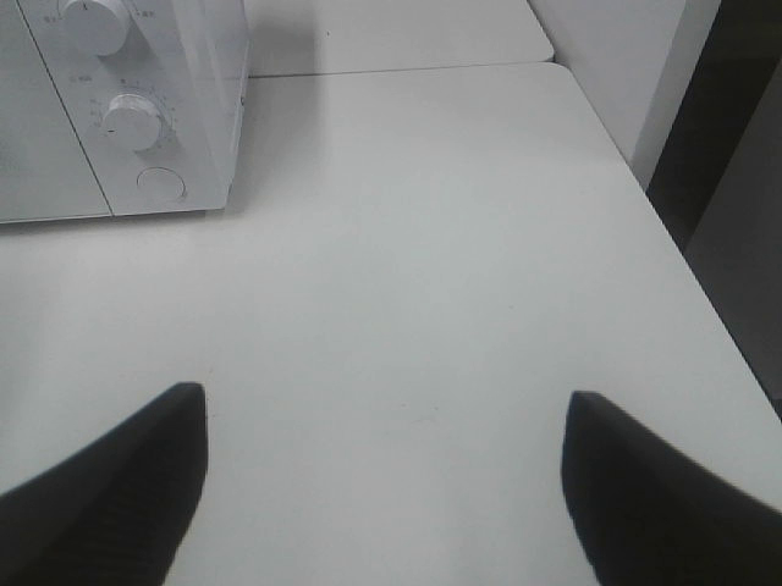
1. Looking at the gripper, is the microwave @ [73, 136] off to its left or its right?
left
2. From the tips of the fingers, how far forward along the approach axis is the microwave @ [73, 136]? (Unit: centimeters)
35.1 cm
